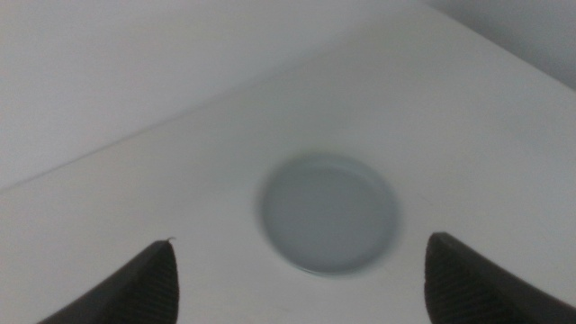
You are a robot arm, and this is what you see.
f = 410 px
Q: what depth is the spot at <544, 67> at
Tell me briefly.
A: It's about 85.5 centimeters away.
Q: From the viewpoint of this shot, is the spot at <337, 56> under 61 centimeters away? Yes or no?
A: No.
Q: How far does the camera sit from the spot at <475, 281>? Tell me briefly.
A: Approximately 8.9 centimeters.
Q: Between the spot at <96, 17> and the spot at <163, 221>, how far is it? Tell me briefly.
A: Estimated: 27.3 centimeters.
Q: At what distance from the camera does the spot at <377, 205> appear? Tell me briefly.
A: Looks like 55.9 centimeters.
